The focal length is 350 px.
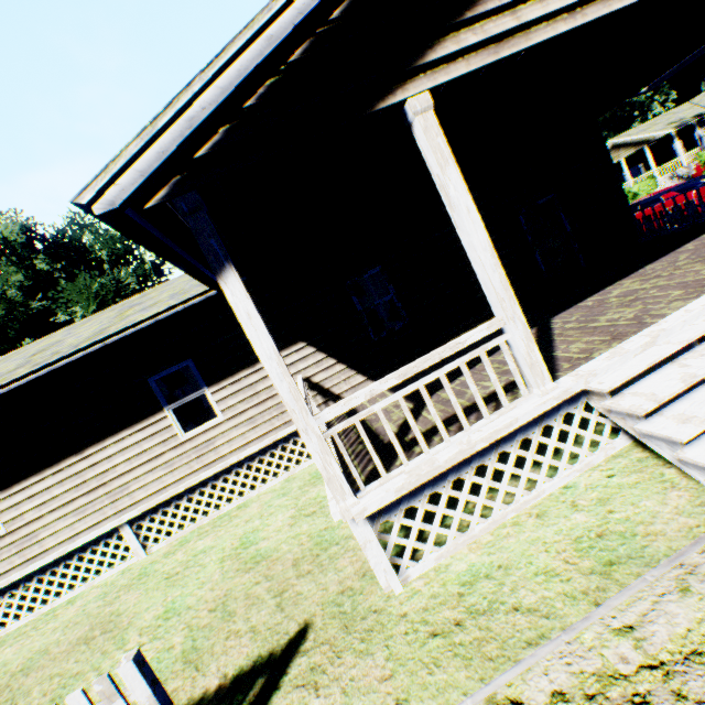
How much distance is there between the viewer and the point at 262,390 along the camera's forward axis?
327 inches

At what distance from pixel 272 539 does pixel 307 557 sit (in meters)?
1.25

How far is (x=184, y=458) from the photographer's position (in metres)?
8.07

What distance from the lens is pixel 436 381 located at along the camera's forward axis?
6.55 metres

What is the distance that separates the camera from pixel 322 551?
5.04 metres

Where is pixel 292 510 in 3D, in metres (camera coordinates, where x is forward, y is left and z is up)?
(6.71, 1.14, -3.01)

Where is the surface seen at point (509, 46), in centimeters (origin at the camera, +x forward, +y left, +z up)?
(371, -165, 322)

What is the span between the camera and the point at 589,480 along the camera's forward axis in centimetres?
392

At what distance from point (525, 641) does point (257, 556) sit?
4325 mm

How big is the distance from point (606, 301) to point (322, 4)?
20.2ft

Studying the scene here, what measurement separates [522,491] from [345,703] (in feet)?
8.63

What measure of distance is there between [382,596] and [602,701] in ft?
6.74

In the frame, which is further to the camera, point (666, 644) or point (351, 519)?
point (351, 519)

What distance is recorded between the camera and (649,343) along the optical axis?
13.0ft

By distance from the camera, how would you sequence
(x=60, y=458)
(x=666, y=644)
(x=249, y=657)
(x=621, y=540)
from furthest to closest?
(x=60, y=458) > (x=249, y=657) > (x=621, y=540) > (x=666, y=644)

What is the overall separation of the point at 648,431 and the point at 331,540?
416cm

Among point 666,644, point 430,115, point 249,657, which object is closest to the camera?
point 666,644

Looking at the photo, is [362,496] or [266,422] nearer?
[362,496]

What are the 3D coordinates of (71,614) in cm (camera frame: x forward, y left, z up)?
(703, 561, -522)

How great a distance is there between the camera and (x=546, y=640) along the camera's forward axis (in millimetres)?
2650

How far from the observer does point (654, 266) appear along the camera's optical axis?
693cm

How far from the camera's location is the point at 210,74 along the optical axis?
2.69m

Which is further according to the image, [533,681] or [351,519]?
[351,519]
